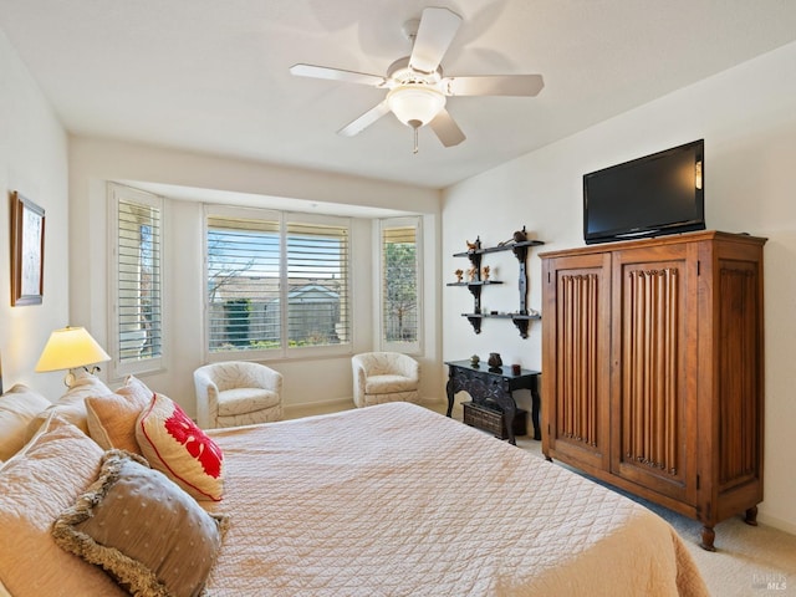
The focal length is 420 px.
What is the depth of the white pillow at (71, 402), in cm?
170.3
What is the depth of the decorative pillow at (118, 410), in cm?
156.5
